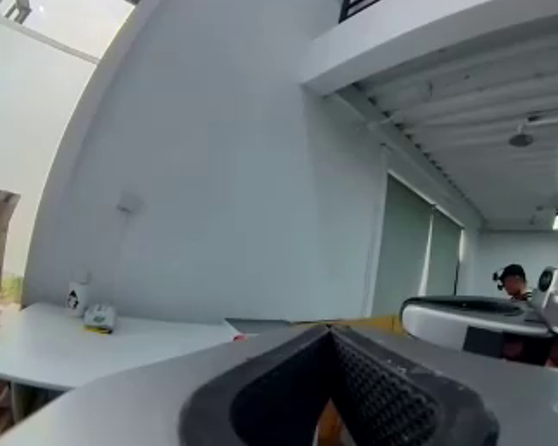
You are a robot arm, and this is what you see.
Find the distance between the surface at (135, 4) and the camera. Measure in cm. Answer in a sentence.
The surface at (135, 4) sits about 127 cm away.
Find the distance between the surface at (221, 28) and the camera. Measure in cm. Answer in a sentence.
The surface at (221, 28) sits about 134 cm away.
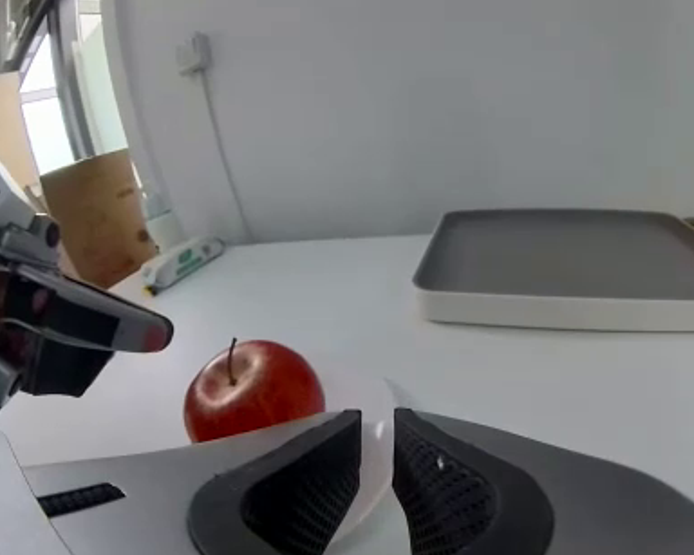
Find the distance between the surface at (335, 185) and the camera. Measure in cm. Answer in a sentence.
The surface at (335, 185) sits about 61 cm away.
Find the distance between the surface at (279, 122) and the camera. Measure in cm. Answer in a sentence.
The surface at (279, 122) sits about 57 cm away.
